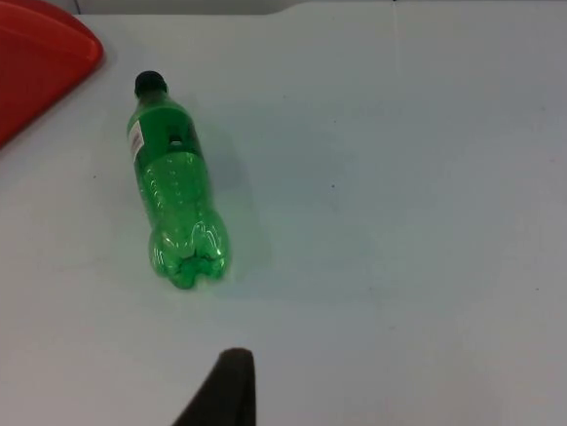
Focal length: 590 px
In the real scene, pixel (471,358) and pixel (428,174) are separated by 7.2 inches, point to point.
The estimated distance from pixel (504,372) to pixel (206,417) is 14.6 inches.
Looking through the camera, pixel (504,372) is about 16.1 inches away.
